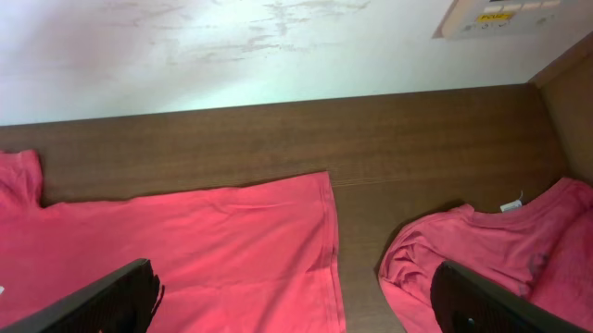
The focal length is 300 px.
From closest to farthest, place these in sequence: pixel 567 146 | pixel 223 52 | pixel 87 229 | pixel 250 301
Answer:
pixel 223 52 → pixel 250 301 → pixel 87 229 → pixel 567 146

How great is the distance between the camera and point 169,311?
0.388 meters

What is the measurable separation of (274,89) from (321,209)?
0.192 m

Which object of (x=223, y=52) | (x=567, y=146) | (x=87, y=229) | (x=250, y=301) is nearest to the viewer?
(x=223, y=52)

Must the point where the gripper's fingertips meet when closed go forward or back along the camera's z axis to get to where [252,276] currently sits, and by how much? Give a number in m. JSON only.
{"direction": "forward", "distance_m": 0.306}

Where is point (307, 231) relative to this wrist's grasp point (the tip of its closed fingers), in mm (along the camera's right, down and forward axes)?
(19, 58, 325)

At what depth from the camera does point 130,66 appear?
0.368m

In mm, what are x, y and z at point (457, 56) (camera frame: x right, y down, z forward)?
(229, -153, 419)

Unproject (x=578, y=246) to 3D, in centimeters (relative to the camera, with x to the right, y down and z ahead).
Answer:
(38.4, 11.0, 40.2)

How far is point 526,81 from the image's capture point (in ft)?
1.635

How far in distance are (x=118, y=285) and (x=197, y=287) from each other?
0.357 meters

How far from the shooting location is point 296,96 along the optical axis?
1.566 feet

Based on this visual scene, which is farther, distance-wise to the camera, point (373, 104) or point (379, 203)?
point (373, 104)

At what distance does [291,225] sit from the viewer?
422 millimetres

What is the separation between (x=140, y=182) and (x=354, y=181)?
0.316 meters

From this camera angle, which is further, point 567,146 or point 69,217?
point 567,146

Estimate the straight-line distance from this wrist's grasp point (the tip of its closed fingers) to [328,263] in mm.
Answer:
329

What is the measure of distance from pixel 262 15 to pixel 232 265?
31.1cm

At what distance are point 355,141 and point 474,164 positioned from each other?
0.604ft

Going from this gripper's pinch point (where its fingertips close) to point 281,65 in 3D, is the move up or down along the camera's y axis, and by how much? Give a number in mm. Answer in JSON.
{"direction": "up", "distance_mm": 168}

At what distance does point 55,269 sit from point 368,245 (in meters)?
0.427

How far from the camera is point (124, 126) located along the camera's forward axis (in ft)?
1.548

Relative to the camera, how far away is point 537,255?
0.408 meters

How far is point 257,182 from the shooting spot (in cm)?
44.3

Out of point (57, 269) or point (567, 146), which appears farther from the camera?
point (567, 146)

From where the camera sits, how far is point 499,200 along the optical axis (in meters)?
0.437

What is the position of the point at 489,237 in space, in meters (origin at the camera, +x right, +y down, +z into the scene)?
(0.273, 0.100, 0.416)
